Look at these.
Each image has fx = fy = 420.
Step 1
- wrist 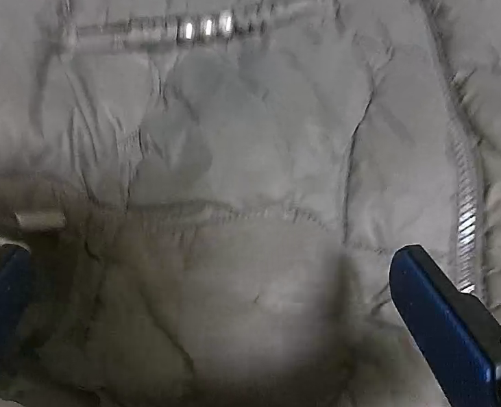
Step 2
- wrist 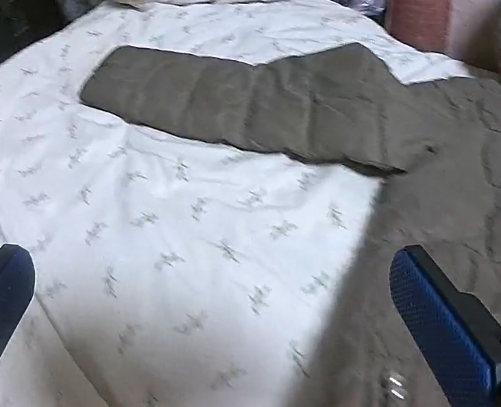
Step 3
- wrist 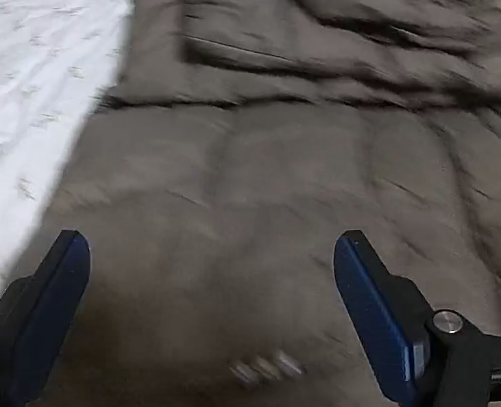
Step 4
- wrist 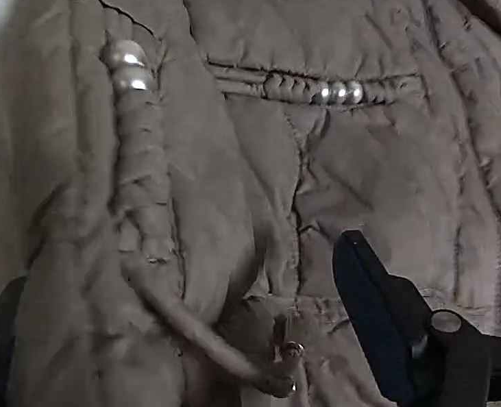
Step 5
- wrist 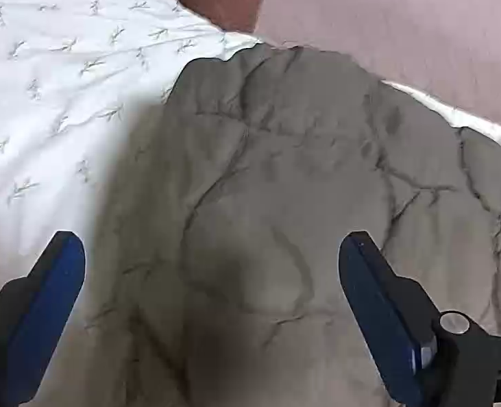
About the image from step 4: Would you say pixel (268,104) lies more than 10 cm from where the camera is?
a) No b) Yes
b

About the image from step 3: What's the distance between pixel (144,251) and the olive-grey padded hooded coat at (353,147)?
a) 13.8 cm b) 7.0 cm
a

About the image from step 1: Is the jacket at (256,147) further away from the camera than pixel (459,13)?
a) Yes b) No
b

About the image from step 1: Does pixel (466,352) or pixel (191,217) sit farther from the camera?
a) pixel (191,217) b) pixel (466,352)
a

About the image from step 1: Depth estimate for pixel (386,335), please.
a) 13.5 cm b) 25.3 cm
a

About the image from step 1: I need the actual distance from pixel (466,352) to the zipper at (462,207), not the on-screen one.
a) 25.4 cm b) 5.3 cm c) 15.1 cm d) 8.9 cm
d

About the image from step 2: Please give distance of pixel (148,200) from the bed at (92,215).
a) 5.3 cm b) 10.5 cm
a

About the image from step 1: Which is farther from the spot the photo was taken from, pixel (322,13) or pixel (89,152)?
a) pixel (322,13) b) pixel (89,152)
a

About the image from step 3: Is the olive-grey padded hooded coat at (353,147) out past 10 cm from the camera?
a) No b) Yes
b

